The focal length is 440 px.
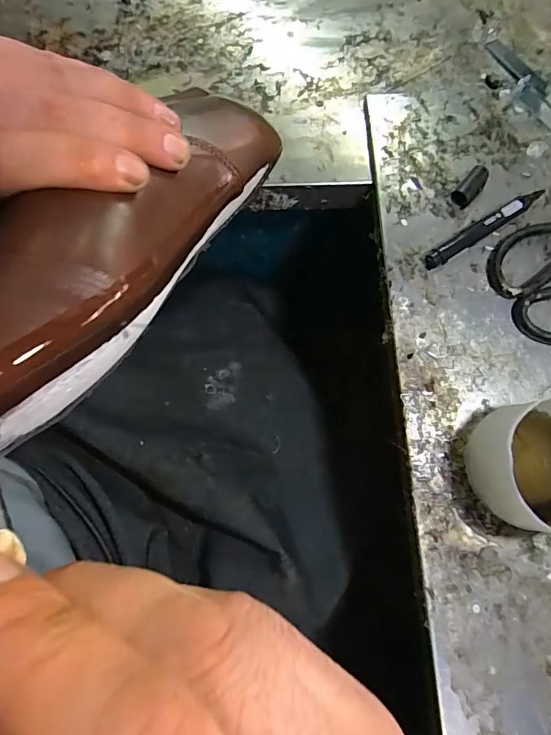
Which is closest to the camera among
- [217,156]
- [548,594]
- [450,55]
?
[217,156]

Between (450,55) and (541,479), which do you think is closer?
(541,479)

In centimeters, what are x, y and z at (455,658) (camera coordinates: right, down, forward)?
(12.7, 20.6, 32.8)

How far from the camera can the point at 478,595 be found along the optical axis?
33.7 cm

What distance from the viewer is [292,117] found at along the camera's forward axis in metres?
0.425

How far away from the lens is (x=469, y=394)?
1.204 feet

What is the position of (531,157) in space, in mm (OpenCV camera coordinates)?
(242, -200, 417)

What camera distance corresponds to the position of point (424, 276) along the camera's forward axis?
0.389 m

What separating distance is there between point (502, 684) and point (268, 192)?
434 millimetres

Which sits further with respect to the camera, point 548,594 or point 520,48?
point 520,48

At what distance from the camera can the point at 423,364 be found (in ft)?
1.219

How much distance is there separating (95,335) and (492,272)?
354 mm

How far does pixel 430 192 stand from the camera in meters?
0.406

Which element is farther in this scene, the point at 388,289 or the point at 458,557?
the point at 388,289

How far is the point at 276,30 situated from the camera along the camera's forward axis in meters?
0.450

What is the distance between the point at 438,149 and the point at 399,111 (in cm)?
5.5

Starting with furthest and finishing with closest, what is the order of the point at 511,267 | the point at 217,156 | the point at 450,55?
1. the point at 450,55
2. the point at 511,267
3. the point at 217,156

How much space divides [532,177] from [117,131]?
401 mm

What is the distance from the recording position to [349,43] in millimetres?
447

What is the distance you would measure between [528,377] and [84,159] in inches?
14.40

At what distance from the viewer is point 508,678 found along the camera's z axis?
12.92 inches

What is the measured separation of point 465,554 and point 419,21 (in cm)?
52.2

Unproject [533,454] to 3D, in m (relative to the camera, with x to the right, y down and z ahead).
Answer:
(0.197, 0.065, 0.347)
